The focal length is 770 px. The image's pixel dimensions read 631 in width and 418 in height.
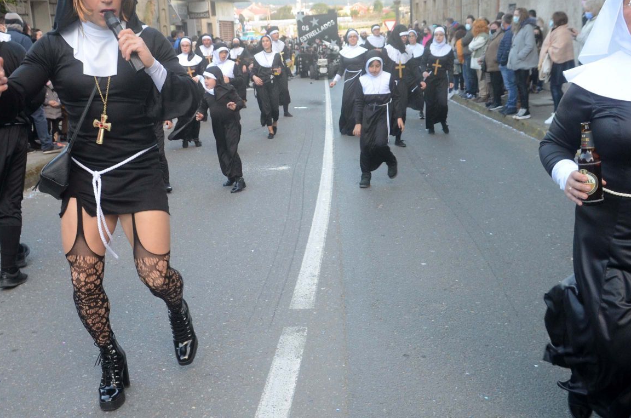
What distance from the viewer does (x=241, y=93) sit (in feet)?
38.2

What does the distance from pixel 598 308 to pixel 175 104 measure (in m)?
2.08

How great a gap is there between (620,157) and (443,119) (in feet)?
34.0

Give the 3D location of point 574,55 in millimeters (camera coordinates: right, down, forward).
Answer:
(5240, -3101, 15534)

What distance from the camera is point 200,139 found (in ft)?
44.7

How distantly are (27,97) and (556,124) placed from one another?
2348 mm

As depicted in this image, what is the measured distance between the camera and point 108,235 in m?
3.67

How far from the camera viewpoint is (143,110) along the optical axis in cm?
367

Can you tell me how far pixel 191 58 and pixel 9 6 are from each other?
17.5 ft

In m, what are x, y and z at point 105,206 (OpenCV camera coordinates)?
(-0.99, -0.01, 3.60)

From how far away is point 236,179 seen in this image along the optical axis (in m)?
9.16

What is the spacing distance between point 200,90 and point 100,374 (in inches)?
64.8

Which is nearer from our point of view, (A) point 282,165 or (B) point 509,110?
(A) point 282,165

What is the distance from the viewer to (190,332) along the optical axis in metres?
4.13

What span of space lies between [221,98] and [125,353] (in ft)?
19.0

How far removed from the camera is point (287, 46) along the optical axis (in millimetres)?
32590

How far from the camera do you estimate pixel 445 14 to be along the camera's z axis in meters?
35.7

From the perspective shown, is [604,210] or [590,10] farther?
[590,10]

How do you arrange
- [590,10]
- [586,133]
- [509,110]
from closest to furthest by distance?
[586,133] < [590,10] < [509,110]

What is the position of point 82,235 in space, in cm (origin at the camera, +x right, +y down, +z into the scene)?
(-110, 12, 360)

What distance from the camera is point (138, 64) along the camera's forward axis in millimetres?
3337

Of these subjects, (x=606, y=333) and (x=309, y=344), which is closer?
(x=606, y=333)

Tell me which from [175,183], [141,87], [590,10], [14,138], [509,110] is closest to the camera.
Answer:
[141,87]
